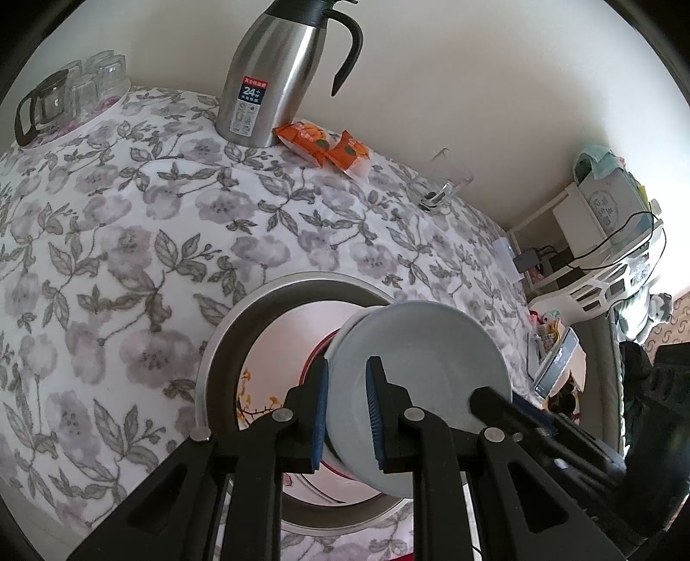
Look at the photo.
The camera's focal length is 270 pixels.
**how far away is the point at (538, 144) from the camera in this shot
Measure in cm. No need to be exact. Reply in plain English.**
The point at (538, 144) lies at roughly 44 cm from the camera.

**Estimate the true distance between the point at (203, 417) and the point at (219, 140). Measure in cm. No need to be exact. Reply in plain English.**
The segment joining the point at (203, 417) and the point at (219, 140) has a length of 38 cm.

**What's the depth of the point at (440, 443) in this frame (cm)? No need to be exact. Reply in plain English.**
The photo places the point at (440, 443) at a depth of 6 cm.

**At what distance from the camera does the point at (219, 140) appear (cm)? No need to be exact. Reply in plain English.**
The range from the camera to the point at (219, 140) is 32 cm.

**Let me know the depth of the point at (351, 326). Measure in cm. No need to be exact. Reply in plain English.**
The z-distance from the camera to the point at (351, 326) is 14 cm.

**How far off is the point at (203, 417) from whoever took this picture (cm)? No need to be exact. Reply in plain English.**
The camera is separated from the point at (203, 417) by 15 cm.

**Find which of the point at (138, 373) and the point at (445, 278) lies farther from the camera. Reply in plain English.**
Between the point at (445, 278) and the point at (138, 373), the one that lies farther from the camera is the point at (445, 278).

